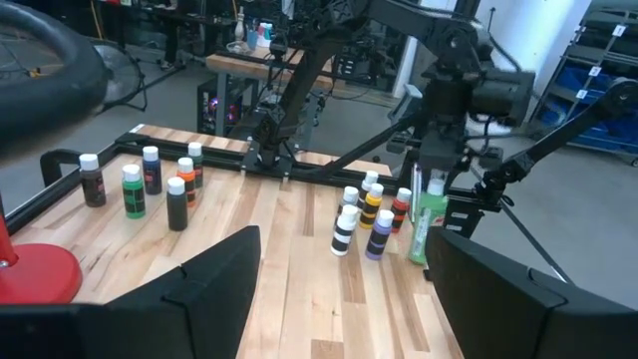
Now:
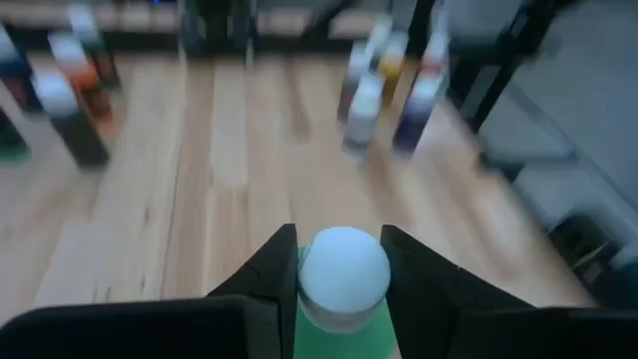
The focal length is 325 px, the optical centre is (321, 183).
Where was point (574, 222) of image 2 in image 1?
hidden
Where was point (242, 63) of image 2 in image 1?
[280, 181]
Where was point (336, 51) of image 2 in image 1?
[345, 183]
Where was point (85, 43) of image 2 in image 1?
[192, 159]
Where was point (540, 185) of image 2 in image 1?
hidden
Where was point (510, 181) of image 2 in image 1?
hidden
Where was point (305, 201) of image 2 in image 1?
[298, 274]
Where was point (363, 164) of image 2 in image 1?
[343, 257]
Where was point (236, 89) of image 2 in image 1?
[272, 197]
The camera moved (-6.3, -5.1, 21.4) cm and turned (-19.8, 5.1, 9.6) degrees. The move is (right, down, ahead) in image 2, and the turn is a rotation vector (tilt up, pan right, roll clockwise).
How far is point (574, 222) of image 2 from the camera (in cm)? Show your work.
Match in image 1: hidden, so can't triangulate
Estimated depth ≈ 32.2 cm
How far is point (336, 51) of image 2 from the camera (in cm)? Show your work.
Match in image 1: (345, 183)
Lens distortion: small
Without the rotation = (345, 183) rotated by (19.8, -5.1, -9.6) degrees = (306, 65)
Disparity in x = 306 - 336 = -30 px
Pixels from centre = 306 - 321 = -15 px
Depth = (focal length * move right - pixels from centre * move ahead) / disparity = (325 * (-6.3) - (-15) * 21.4) / (-30) = (-2047.5 - (-321)) / (-30) = -1726.5 / (-30) = 57.5 cm
